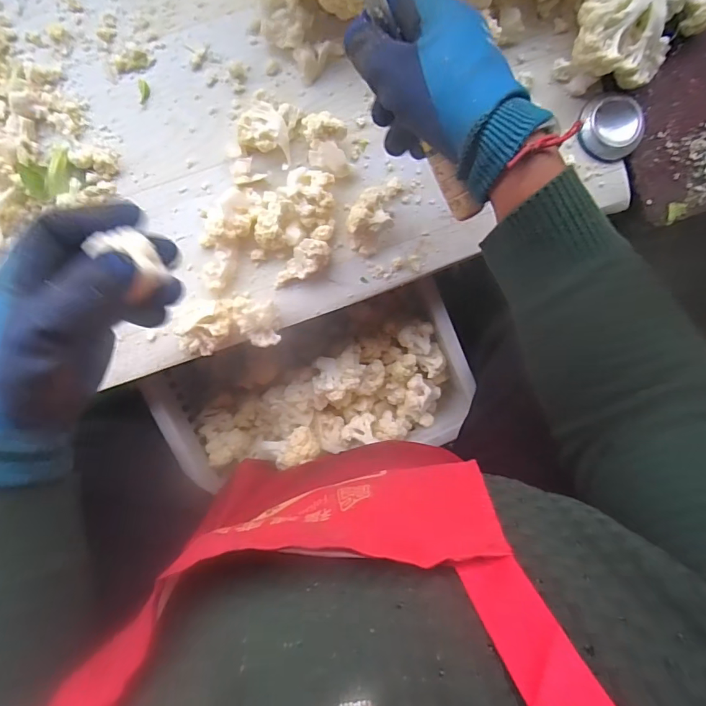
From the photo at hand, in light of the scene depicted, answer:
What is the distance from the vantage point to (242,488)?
460 mm

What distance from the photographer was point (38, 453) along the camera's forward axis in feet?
0.950

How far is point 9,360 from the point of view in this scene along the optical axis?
252 mm

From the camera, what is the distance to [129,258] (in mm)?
264

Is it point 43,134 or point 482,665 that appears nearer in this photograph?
point 482,665

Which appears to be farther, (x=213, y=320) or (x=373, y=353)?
(x=373, y=353)

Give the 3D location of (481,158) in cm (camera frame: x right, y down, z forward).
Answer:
(7.7, -11.7, 26.8)

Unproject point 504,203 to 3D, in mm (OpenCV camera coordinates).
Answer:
(95, -94, 280)

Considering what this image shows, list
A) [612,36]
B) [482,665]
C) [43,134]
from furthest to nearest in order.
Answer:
[43,134] → [612,36] → [482,665]

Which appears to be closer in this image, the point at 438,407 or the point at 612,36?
the point at 612,36

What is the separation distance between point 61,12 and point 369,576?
0.551 m

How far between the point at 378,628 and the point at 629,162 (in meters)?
0.484

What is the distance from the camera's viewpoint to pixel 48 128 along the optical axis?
16.90 inches

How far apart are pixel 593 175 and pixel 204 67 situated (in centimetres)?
39.6

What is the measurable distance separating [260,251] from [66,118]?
21.8 centimetres

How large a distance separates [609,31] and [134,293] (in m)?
0.443

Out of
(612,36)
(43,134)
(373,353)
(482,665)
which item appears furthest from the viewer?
(373,353)

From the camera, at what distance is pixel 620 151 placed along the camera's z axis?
17.45 inches

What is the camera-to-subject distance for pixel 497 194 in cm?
28.0

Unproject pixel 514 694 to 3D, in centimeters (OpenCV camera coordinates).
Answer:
(5.7, 12.1, 15.8)

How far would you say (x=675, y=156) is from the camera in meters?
0.453

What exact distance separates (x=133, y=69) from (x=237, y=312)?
0.825ft

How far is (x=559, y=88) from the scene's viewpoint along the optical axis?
439 mm
